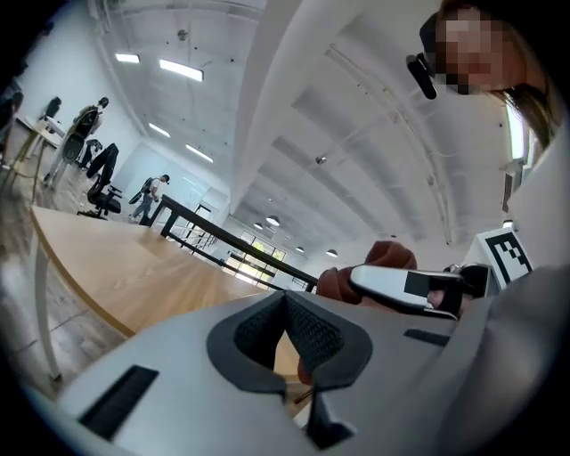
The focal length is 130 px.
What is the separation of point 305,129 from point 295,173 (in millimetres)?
1702

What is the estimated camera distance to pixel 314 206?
214.01 inches

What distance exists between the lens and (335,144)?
103.94 inches

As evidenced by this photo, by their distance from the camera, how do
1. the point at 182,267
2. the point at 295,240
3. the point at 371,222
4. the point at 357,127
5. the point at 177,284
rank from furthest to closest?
the point at 295,240 → the point at 371,222 → the point at 357,127 → the point at 182,267 → the point at 177,284

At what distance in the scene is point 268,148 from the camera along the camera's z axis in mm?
3642

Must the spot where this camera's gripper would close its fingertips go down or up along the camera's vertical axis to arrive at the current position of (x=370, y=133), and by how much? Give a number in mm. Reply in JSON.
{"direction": "up", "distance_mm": 1803}

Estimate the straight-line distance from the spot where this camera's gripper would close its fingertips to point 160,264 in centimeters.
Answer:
61.9

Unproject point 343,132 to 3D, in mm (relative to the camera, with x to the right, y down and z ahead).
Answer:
(1214, -1903, 2321)

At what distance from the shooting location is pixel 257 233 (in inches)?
310.44

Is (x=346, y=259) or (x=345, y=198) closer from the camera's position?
(x=345, y=198)

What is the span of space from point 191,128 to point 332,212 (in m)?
6.70

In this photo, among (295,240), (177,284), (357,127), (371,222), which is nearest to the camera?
(177,284)

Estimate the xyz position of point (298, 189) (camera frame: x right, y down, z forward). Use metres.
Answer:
(0.553, -1.343, 4.971)

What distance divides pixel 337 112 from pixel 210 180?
5636 millimetres

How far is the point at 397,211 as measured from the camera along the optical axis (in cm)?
342.8

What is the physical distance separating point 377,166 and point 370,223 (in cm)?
275.0

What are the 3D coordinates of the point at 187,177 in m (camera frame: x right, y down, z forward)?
(-4.257, -2.081, 5.034)

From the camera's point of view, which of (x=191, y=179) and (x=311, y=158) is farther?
(x=191, y=179)

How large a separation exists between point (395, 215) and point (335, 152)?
2.85 metres

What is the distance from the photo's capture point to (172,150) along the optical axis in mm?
4810

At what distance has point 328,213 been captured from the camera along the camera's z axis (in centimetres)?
543.0

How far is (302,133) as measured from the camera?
2.82m

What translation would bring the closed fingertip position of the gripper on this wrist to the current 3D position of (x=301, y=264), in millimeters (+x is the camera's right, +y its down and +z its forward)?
(1084, 2427, 8158)

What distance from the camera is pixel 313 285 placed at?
1.33m

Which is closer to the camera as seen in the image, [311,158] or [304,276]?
[304,276]

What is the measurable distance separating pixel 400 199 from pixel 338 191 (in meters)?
1.84

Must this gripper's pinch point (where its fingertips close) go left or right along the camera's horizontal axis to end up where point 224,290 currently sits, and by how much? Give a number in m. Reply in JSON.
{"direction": "left", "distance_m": 0.303}
